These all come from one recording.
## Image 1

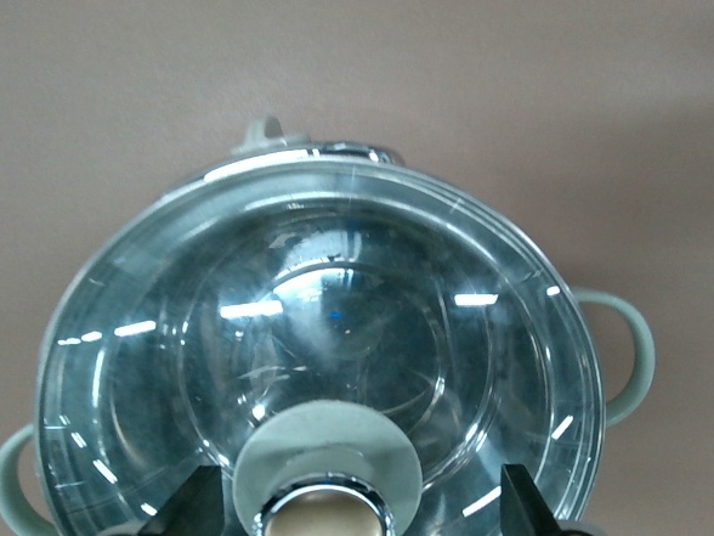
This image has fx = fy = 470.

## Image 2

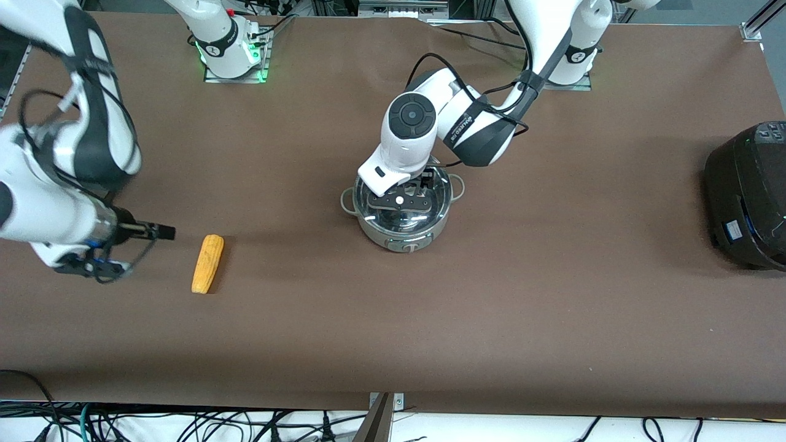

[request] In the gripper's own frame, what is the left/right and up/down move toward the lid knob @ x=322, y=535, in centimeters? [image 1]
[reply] 1.1 cm to the left and 0.8 cm down
